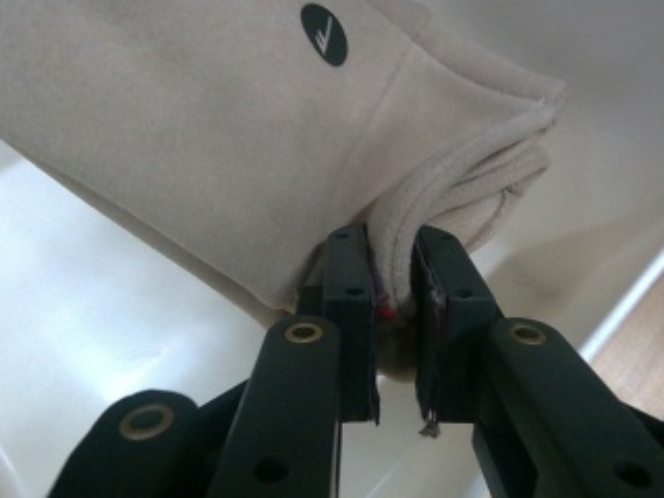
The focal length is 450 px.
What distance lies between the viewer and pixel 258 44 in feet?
0.362

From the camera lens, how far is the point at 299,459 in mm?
49

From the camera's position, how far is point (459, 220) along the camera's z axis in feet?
0.396

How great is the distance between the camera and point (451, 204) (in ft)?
0.371

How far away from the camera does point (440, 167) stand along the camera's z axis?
102 millimetres

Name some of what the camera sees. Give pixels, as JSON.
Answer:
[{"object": "cuff", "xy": [445, 198]}]

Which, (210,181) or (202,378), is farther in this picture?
(202,378)

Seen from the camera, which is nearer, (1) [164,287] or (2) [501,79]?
(2) [501,79]

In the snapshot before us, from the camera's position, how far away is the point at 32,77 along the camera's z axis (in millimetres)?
93

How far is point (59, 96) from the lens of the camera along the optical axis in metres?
0.096

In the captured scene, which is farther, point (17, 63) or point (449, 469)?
point (449, 469)

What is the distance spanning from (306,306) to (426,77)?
8.0 centimetres

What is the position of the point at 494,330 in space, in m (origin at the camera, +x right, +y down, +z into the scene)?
(0.026, 0.013, 0.070)

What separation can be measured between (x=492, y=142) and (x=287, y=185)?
0.053 m

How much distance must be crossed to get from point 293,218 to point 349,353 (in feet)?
0.174

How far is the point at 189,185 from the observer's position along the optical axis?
0.360 feet

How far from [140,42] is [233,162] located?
3.3 centimetres

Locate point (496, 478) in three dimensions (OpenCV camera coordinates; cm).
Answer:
(2.5, 3.5, 6.7)
